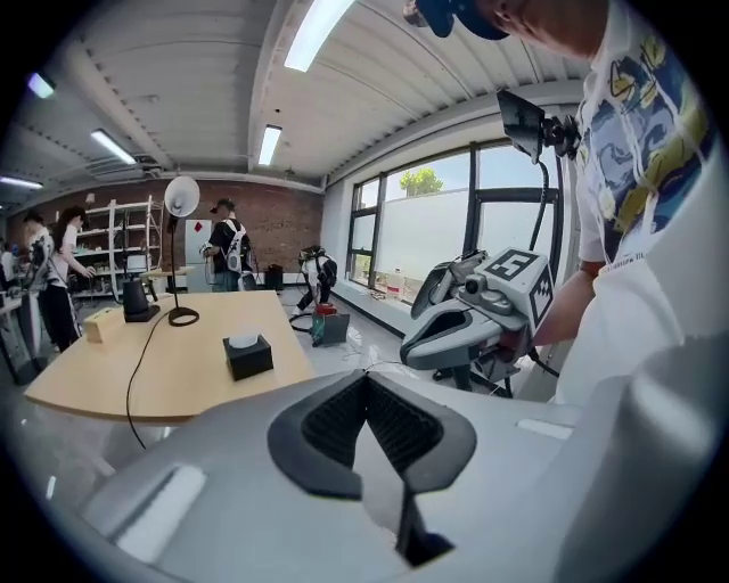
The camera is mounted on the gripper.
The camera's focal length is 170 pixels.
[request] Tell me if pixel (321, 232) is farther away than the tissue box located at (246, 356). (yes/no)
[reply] Yes
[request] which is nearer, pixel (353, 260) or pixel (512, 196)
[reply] Pixel (512, 196)
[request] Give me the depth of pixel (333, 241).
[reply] 3.94 m
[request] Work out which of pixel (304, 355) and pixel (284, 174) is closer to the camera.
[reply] Pixel (304, 355)
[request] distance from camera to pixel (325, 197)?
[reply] 4.30 m
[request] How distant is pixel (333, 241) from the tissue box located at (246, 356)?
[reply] 3.82 m
